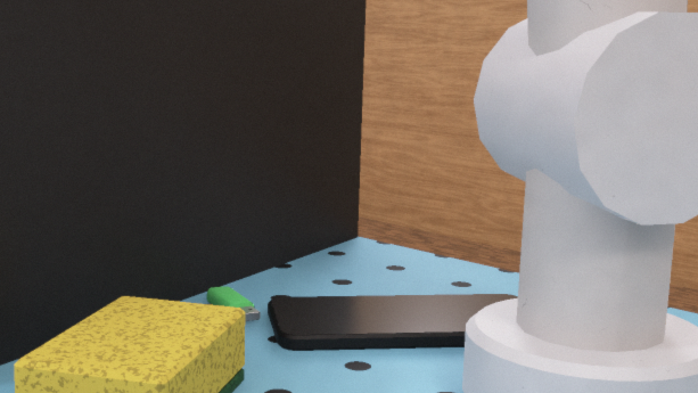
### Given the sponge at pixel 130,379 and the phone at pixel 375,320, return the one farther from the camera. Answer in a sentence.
The phone is more distant.

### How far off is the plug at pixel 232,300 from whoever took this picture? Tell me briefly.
Roughly 0.546 m.

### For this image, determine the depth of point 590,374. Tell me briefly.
Estimated at 0.387 m.

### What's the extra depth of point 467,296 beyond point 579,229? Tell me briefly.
Around 0.174 m, I think.

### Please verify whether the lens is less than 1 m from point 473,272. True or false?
true

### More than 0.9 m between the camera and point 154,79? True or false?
false

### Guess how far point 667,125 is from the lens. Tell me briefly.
Approximately 0.378 m.

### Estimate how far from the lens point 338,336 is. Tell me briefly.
Roughly 0.498 m from the viewpoint.

